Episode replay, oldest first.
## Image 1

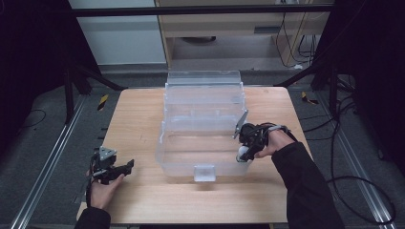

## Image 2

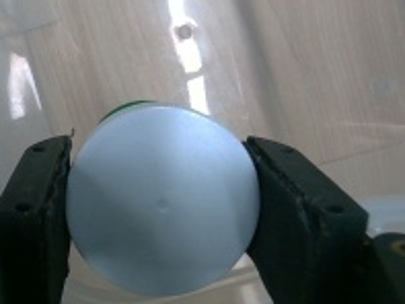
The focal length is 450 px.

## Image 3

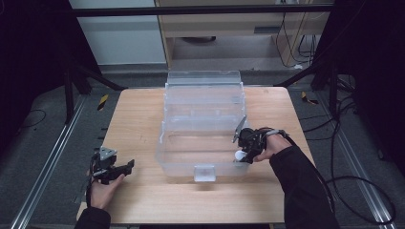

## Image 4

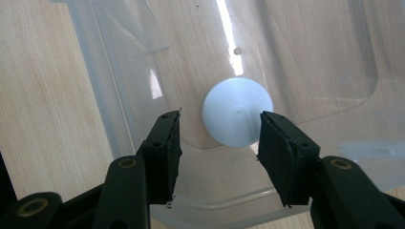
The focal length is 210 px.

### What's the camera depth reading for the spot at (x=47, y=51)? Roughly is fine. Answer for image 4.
0.17 meters

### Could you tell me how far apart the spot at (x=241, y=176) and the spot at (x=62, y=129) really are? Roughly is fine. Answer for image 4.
0.16 meters

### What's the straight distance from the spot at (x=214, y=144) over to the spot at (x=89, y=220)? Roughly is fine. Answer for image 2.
0.03 meters

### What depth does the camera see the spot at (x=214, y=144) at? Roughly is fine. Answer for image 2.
0.09 meters

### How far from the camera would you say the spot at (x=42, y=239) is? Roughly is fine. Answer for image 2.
0.07 meters

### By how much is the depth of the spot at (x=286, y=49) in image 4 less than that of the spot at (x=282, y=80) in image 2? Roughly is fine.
0.04 meters

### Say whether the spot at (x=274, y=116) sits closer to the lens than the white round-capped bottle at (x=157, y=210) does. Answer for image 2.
no

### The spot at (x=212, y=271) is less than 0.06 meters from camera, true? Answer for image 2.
no

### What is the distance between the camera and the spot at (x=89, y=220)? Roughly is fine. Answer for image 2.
0.09 meters

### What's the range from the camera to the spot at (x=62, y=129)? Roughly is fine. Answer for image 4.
0.18 meters

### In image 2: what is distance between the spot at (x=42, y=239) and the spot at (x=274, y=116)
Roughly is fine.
0.15 meters

